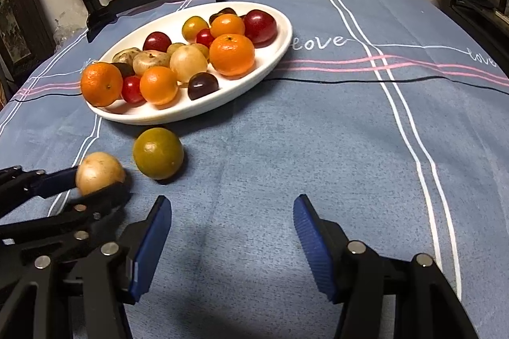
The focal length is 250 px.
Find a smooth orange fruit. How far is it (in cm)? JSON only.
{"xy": [102, 81], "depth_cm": 20.2}
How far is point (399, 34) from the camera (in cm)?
24.5
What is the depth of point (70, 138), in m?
0.247
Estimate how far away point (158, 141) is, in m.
0.169
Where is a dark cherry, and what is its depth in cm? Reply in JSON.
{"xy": [202, 83], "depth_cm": 20.9}
